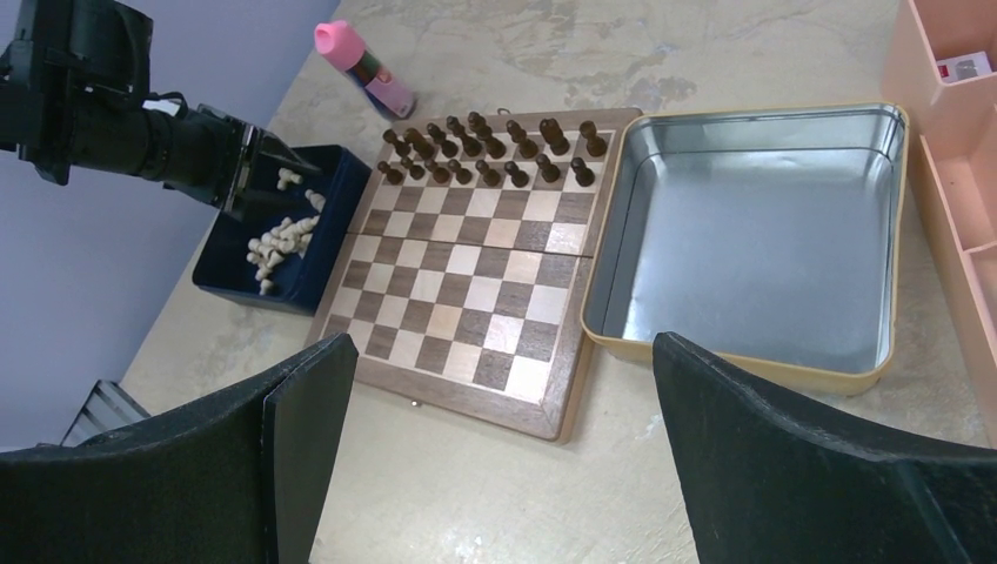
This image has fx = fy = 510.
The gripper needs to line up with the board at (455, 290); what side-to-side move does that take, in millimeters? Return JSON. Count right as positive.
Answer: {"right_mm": -45}
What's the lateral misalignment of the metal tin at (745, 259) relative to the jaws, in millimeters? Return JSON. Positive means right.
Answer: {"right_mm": 176}
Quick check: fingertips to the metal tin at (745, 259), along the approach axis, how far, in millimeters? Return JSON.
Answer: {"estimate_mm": 169}
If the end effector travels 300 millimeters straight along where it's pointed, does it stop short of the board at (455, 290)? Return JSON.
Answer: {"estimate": false}
